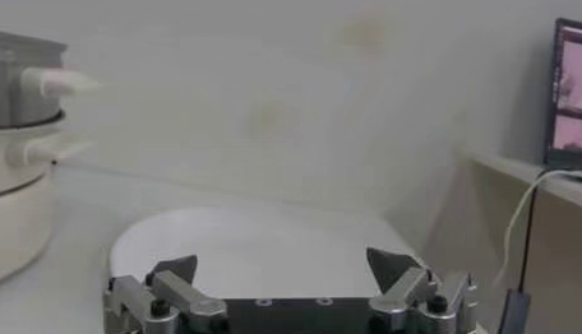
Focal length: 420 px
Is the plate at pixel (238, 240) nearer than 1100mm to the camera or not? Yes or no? Yes.
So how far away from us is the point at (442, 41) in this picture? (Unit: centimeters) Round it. 79cm.
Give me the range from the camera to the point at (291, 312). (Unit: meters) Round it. 0.16m.
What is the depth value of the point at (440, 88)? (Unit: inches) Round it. 32in.
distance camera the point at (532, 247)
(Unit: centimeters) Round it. 83cm.
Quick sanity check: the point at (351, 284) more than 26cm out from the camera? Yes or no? Yes.
